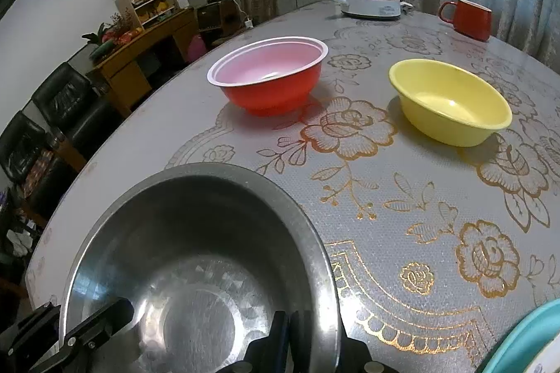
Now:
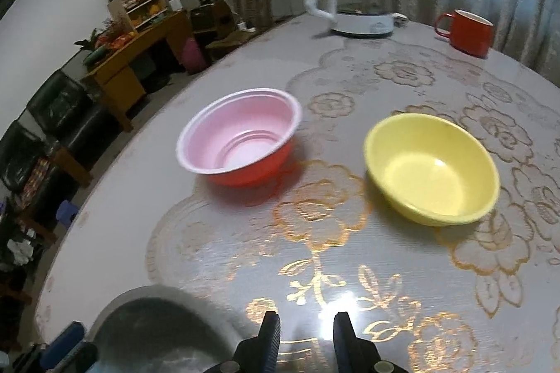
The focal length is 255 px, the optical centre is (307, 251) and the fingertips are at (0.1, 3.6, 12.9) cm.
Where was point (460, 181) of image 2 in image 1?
[476, 117]
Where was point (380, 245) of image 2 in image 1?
[410, 158]
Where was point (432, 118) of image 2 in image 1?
[443, 64]
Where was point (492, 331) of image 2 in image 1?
[529, 245]
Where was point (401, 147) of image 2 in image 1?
[419, 88]
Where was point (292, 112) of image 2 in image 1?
[320, 50]
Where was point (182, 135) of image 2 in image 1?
[212, 67]
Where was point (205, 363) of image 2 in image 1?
[230, 274]
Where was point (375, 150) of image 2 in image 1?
[398, 78]
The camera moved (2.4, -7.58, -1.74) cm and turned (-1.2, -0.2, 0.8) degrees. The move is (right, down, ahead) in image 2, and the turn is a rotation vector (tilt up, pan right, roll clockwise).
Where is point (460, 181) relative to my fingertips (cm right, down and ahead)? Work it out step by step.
Match in image 1: (476, 117)
Lens distortion: too large to triangulate
Depth by eye: about 20.3 cm
Right of the camera: about 14.5 cm
Down from the camera: about -6.7 cm
Offset = (right, down, depth) - fingertips = (14.5, -6.7, 20.3) - (0.1, 3.6, 12.9) = (14.4, -10.3, 7.4) cm
Between the fingers? no
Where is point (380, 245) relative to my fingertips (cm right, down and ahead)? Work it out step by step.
Match in image 1: (410, 158)
Lens distortion: too large to triangulate
Depth by eye: about 20.2 cm
Right of the camera: about 6.0 cm
Down from the camera: about -0.5 cm
Offset = (right, down, depth) - fingertips = (6.0, -0.5, 20.2) - (0.1, 3.6, 12.9) = (5.9, -4.1, 7.3) cm
Between the fingers? no
